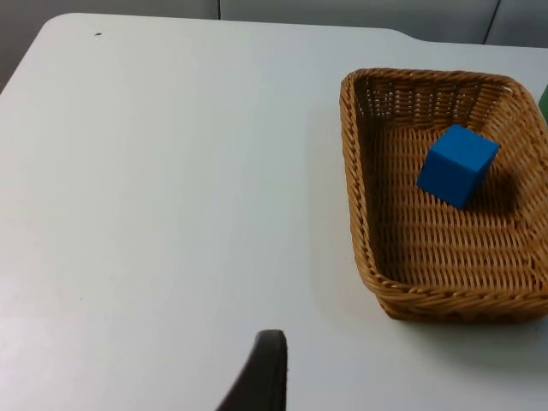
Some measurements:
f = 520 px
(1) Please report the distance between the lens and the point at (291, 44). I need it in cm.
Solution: 72.7 centimetres
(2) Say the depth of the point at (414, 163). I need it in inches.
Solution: 22.1 inches
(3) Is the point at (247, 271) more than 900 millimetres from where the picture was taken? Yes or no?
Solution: no
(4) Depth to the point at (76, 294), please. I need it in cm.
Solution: 45.3 centimetres
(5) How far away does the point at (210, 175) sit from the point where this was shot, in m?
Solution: 0.554 metres
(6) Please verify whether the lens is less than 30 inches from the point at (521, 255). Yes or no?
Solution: yes
